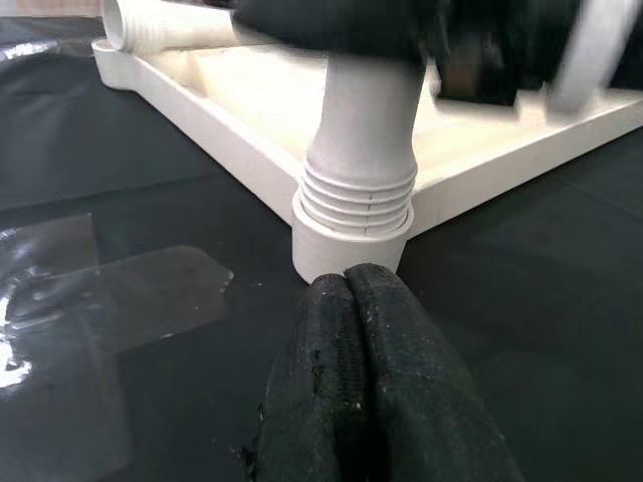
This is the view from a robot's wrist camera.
Which is the closer of the two, the point at (117, 227) or the point at (239, 392)?

point at (239, 392)

From the camera's point of view, which is nearer: the point at (64, 169) or the point at (560, 338)?

point at (560, 338)

How far away from the viewer does the point at (330, 244) sit (centimetres)? No need to be exact. Number only.

16

